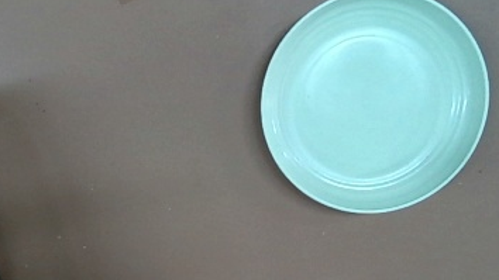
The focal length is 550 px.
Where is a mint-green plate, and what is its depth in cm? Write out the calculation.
Position in the image: (374, 110)
Edge pixels: (292, 182), (457, 18)
Span in pixels = √((457 − 292)² + (182 − 18)²) = 233 px
True span ≈ 20.0 cm
Depth = focal length × true span ÷ span in pixels = 550 × 20.0 ÷ 233 = 47.2 cm
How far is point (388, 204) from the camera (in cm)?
50.3
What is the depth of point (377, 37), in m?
0.488
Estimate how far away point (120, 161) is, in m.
0.530
